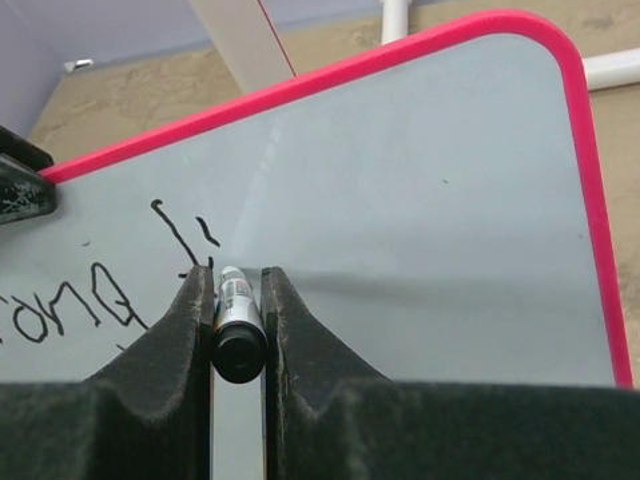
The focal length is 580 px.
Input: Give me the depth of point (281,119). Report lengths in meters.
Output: 0.190 meters
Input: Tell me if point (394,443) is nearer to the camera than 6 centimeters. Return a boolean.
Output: true
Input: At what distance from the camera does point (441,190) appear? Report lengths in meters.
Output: 0.199 meters
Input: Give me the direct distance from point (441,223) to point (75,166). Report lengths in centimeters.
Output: 13.4 centimeters
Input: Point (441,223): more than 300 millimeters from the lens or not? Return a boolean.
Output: false
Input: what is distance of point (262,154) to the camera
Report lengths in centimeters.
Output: 19.7 centimeters
